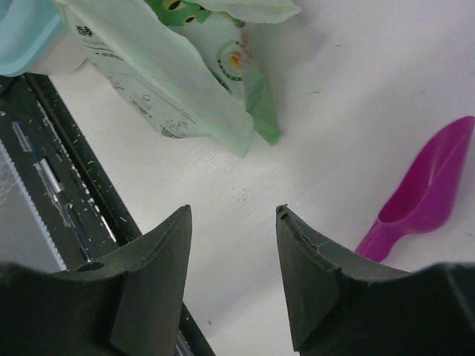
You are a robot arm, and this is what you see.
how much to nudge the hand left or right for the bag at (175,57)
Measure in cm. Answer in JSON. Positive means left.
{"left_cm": 5}
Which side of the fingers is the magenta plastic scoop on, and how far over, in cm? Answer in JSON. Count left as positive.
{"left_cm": -18}
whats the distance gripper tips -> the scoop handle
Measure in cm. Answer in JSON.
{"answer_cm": 21}
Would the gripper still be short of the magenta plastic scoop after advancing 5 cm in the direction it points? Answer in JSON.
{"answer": true}
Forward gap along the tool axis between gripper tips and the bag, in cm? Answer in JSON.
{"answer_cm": 14}
